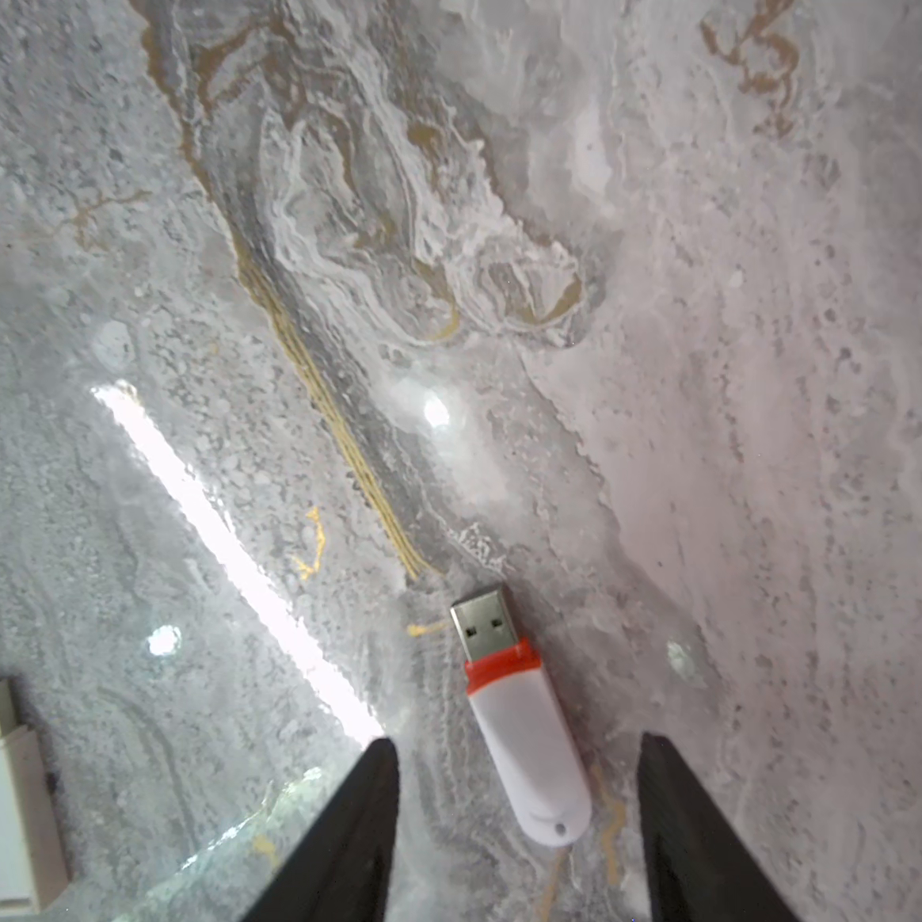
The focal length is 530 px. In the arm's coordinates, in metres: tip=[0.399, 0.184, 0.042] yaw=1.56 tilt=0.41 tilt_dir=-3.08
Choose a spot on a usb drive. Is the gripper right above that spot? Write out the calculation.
Usb drive: pixel (515, 704)
Where the gripper would land: (519, 709)
Offset right in the picture ~ -0.001 m
Offset up in the picture ~ 0.001 m
Picture right, in the arm's axes = (cos(yaw), sin(yaw)) = (cos(1.56), sin(1.56)) = (0.011, 1.000)
Picture up, in the arm's axes = (-sin(yaw), cos(yaw)) = (-1.000, 0.011)
Move = offset right * picture right + offset up * picture up = -0.001 * (0.011, 1.000) + 0.001 * (-1.000, 0.011) = (-0.001, -0.001) m
Target = tip + move = (0.399, 0.184) + (-0.001, -0.001) = (0.398, 0.183) m
Length of the move = sqrt((-0.001)**2 + (-0.001)**2) = 0.001 m
Lined up (within 0.02 m)? 0.001 < 0.02, so yes
